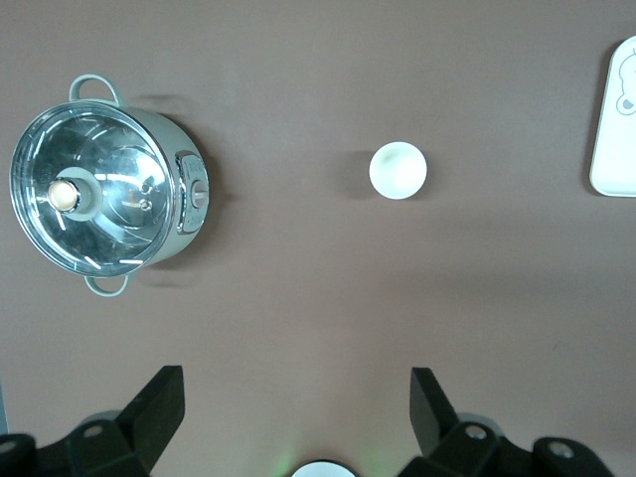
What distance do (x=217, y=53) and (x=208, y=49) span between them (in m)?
0.02

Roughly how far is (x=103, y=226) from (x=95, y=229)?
0.01 metres

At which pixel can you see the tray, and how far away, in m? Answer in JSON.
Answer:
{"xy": [618, 119], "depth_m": 0.550}

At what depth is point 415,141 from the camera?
59.5cm

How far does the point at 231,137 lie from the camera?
625 mm

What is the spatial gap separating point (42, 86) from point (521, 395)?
965 millimetres

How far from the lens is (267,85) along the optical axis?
1.978ft

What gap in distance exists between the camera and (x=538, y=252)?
60.7 cm

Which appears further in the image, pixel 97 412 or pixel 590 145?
pixel 97 412

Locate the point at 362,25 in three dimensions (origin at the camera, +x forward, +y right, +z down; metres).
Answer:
(0.571, 0.061, -0.325)

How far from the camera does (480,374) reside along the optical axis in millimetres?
656

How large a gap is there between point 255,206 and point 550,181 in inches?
18.24

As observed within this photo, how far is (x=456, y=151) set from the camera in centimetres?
59.1

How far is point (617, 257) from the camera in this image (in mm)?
595

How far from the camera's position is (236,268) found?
0.67m

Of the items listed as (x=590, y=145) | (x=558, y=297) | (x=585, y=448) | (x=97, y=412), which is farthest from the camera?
(x=97, y=412)

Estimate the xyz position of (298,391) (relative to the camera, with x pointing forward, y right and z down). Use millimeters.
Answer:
(699, -41, 270)

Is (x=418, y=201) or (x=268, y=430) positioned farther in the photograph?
(x=268, y=430)
